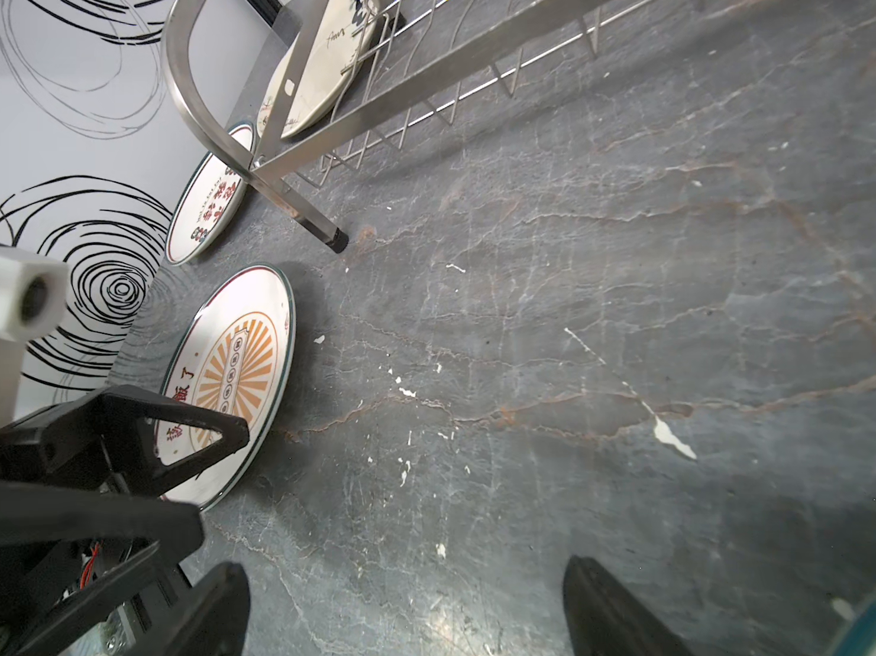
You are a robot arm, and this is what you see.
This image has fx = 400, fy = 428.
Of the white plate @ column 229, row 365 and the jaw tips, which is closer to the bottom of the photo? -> The jaw tips are nearer the bottom of the photo than the white plate @ column 229, row 365.
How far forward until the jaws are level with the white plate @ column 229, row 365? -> 24.4 cm in the pointing direction.
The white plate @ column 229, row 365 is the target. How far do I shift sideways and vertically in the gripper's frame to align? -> The gripper should go 14.9 cm to the left and 7.8 cm down.
